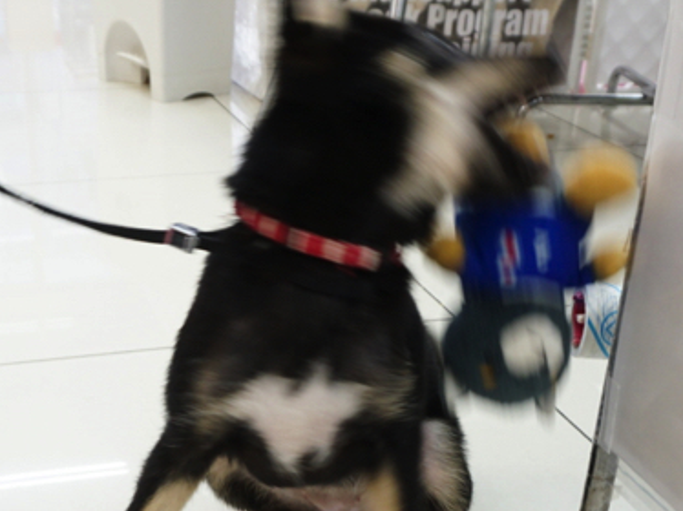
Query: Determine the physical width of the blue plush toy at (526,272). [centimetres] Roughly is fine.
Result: approx. 11 centimetres
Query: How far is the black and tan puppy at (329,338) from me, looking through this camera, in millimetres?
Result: approx. 795 millimetres
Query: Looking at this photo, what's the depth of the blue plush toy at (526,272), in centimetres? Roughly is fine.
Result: approx. 79 centimetres
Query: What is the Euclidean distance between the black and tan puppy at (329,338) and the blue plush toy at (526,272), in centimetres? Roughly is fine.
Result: approx. 12 centimetres
